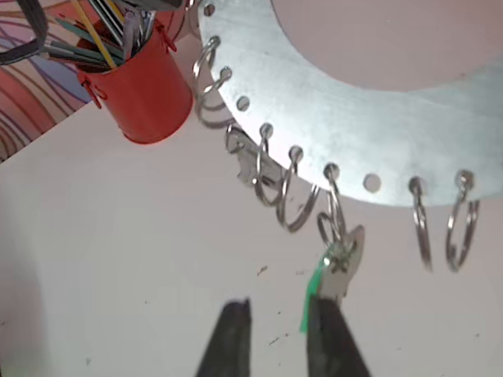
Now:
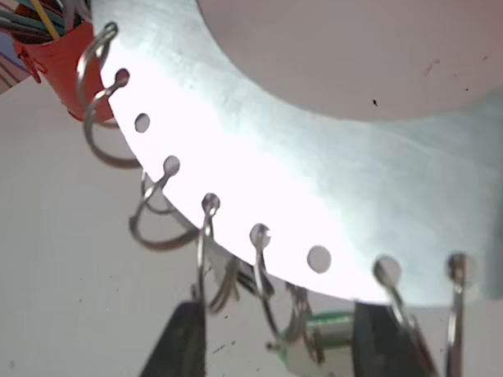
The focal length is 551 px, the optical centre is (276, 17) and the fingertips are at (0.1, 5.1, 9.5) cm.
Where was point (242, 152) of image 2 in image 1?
[316, 118]
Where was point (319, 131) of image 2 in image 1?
[368, 100]
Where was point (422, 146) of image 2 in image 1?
[438, 104]
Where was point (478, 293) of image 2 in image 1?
[475, 194]
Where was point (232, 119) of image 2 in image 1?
[307, 96]
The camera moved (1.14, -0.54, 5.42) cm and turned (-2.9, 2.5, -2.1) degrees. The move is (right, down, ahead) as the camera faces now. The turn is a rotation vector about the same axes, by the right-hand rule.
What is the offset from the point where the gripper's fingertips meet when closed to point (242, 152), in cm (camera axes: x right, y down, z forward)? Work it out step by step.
Same point in image 1: (316, 118)
Lens distortion: small
Corrected for the turn = (316, 118) rotated by (2.9, -2.5, 2.1) degrees = (288, 90)
Parallax in y = 90 − 152 = -62 px
Pixels from centre = 90 − 17 = 73 px
Depth = (focal length × move down − pixels from centre × move ahead) / parallax = (551 × (-0.54) − 73 × 5.42) / (-62) = (-297.54 − 395.66) / (-62) = -693.2 / (-62) = 11.2 cm
Right of the camera = (x − centre x) × depth / focal length = (242 − 276) × 11.2 / 551 = -0.7 cm
Down from the camera = (y − centre y) × depth / focal length = (152 − 17) × 11.2 / 551 = 2.7 cm
From the fingertips = (right, down, depth) − fingertips = (-0.7, 2.7, 11.2) − (0.1, 5.1, 9.5) = (-0.8, -2.4, 1.7) cm
Between the fingers? no
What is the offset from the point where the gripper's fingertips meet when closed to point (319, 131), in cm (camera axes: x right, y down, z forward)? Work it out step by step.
Same point in image 1: (368, 100)
Lens distortion: small
Corrected for the turn = (368, 100) rotated by (2.9, -2.5, 2.1) degrees = (340, 74)
Parallax in y = 74 − 131 = -57 px
Pixels from centre = 74 − 17 = 57 px
Depth = (focal length × move down − pixels from centre × move ahead) / parallax = (551 × (-0.54) − 57 × 5.42) / (-57) = (-297.54 − 308.94) / (-57) = -606.48 / (-57) = 10.6 cm
Right of the camera ≈ 0.8 cm
Down from the camera ≈ 2.0 cm
From the fingertips = (right, down, depth) − fingertips = (0.8, 2.0, 10.6) − (0.1, 5.1, 9.5) = (0.7, -3.1, 1.1) cm
Between the fingers? no
